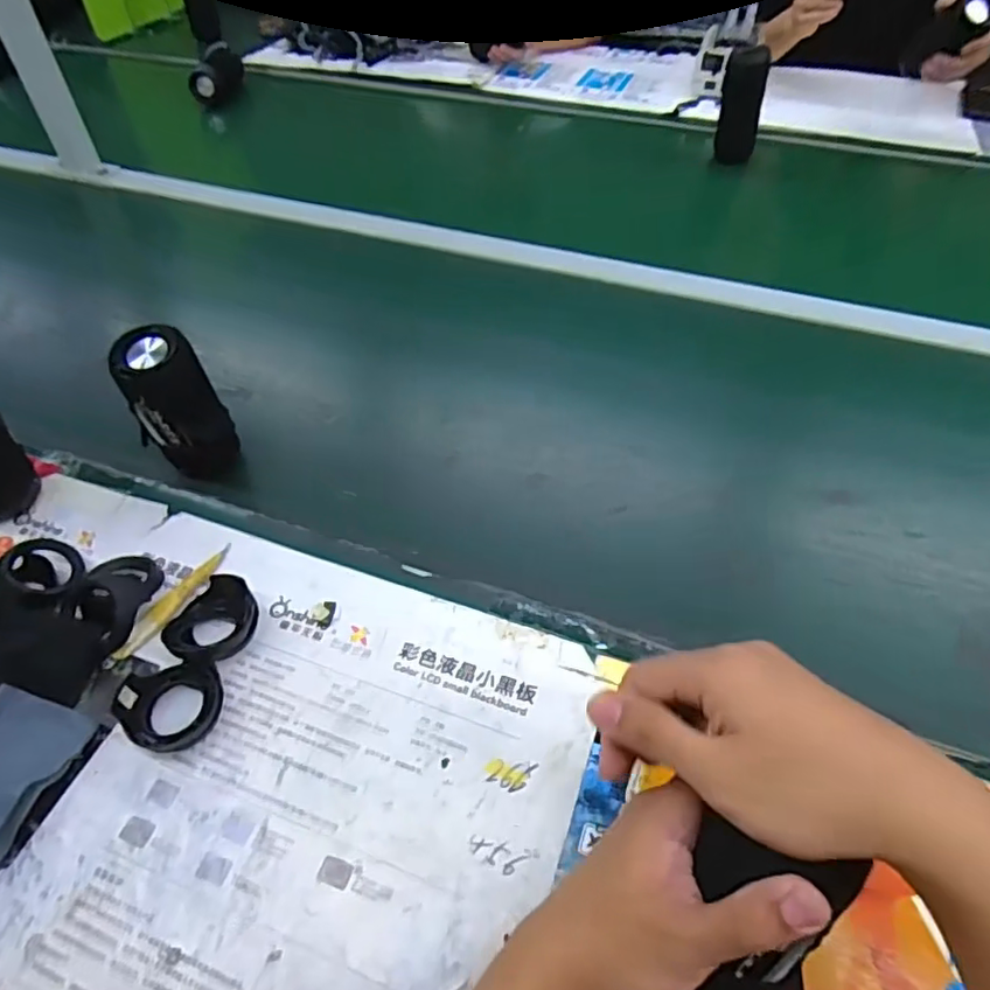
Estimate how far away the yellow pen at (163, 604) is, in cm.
52.6
